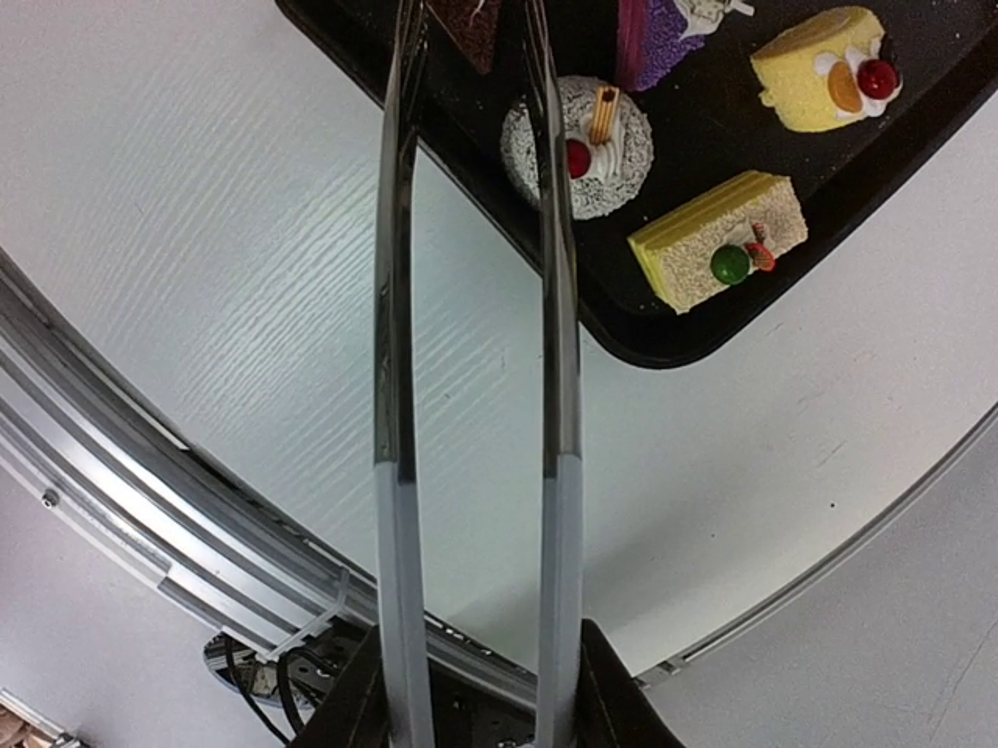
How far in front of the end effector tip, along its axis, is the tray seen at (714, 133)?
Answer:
155 mm
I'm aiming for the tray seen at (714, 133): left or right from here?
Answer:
right
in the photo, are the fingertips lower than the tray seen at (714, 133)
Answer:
yes
